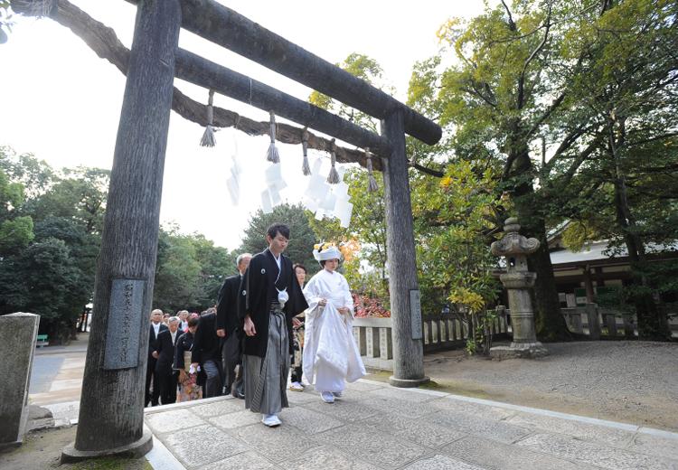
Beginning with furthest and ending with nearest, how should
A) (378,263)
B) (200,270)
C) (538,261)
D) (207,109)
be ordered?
1. (200,270)
2. (538,261)
3. (378,263)
4. (207,109)

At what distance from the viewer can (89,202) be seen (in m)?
27.0

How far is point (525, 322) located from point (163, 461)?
7605 mm

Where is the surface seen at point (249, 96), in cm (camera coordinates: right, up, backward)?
(-109, 170, -430)

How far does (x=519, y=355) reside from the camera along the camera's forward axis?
758cm

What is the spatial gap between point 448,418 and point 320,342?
1.81 metres

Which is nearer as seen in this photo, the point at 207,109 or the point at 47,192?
the point at 207,109

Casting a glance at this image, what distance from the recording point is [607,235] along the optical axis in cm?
1099

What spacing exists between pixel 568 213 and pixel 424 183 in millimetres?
4039

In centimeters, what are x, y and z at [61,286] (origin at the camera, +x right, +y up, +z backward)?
(-1711, -315, -2173)

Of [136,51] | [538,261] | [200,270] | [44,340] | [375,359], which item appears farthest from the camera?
[200,270]

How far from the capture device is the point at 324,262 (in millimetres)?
5324

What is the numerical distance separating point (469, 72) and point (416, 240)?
575cm

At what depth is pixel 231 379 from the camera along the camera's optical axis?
5.12 m

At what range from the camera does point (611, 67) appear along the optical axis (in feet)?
25.5

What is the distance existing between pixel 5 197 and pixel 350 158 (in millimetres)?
25559

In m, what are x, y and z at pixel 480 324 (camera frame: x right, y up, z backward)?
(3.44, -2.19, -8.56)

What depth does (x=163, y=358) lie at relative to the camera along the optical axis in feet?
20.4

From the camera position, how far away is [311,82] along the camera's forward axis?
16.0ft

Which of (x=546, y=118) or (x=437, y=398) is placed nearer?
(x=437, y=398)

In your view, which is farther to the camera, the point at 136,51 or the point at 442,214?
the point at 442,214

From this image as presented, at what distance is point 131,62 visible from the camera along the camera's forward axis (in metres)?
3.18

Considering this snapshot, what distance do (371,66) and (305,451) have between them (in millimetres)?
11892
